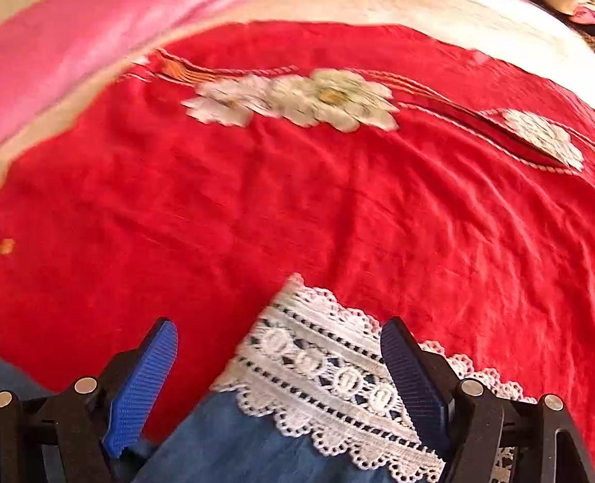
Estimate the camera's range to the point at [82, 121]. Depth: 29.8 centimeters.
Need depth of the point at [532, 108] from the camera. The camera is 27.2 centimeters from the point at [532, 108].
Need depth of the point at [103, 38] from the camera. Around 42.7 centimeters.
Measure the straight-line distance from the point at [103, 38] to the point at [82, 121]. 29.5 centimeters or so.
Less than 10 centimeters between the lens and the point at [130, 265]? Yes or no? no
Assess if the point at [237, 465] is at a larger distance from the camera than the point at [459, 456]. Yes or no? yes
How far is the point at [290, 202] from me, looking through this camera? The camera is 20.9 centimeters from the point at [290, 202].
